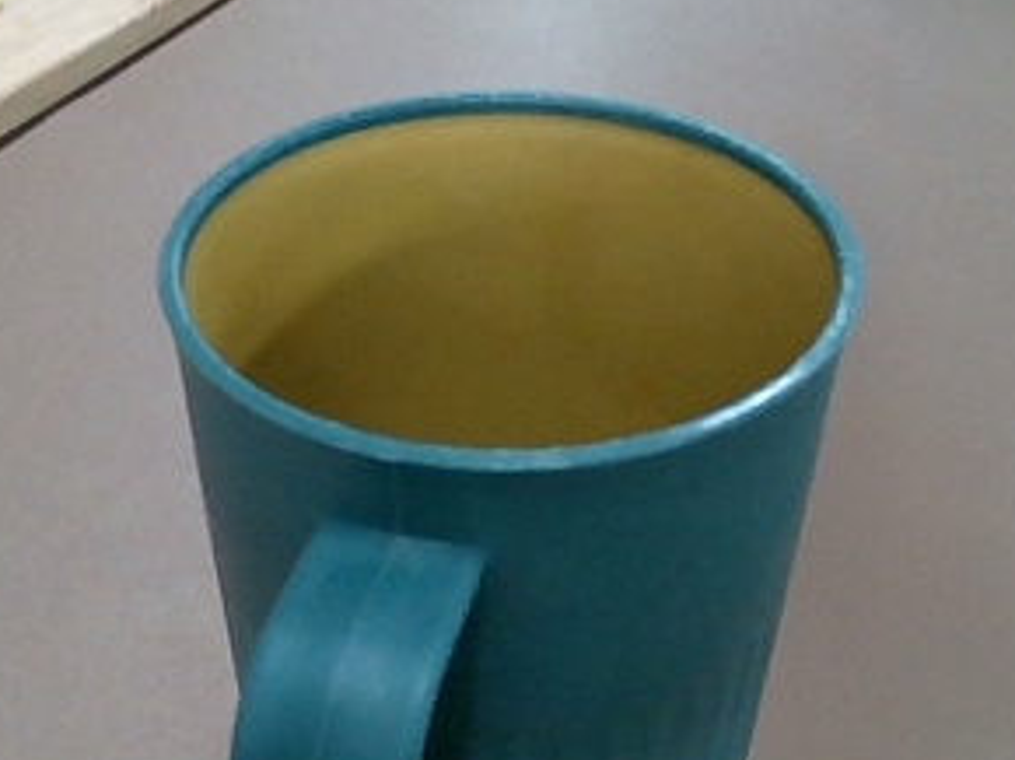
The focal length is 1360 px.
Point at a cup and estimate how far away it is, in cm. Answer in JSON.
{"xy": [512, 344], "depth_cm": 20.4}
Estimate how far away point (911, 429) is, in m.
0.45
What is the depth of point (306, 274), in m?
0.18
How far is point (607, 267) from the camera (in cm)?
19.5
